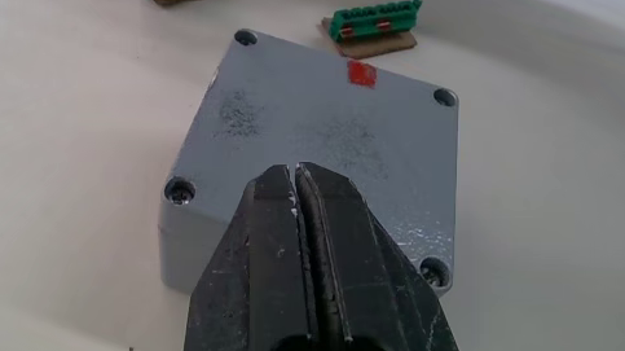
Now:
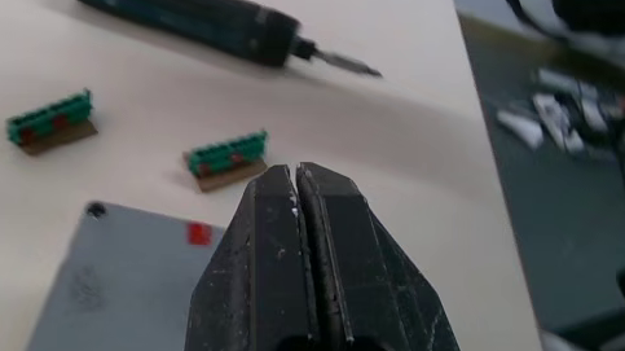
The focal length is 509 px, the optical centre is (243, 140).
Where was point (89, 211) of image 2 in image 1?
[238, 40]
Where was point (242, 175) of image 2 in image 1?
[387, 48]
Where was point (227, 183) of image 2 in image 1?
[368, 55]
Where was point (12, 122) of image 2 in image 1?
out of view
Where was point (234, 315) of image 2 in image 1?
on the gripper
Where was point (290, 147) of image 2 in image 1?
[444, 23]
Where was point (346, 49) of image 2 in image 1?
out of view
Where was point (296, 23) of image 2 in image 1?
out of view
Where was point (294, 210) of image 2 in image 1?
on the gripper
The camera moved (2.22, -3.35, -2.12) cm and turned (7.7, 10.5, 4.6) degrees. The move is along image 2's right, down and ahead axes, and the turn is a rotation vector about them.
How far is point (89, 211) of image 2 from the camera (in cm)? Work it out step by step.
Match in image 1: (238, 40)
Lens distortion: small
Corrected for the turn = (238, 40) rotated by (-7.7, -10.5, -4.6) degrees = (139, 113)
Disparity in y = 113 - 211 = -98 px
Pixels from centre = 113 - 140 = -27 px
Depth = (focal length * move down - pixels from centre * move ahead) / disparity = (509 * (-3.35) - (-27) * (-2.12)) / (-98) = (-1705.15 - 57.24) / (-98) = -1762.39 / (-98) = 18.0 cm
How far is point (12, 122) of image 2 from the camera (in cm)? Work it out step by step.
Match in image 1: out of view, so can't triangulate
Depth ~ 25.0 cm
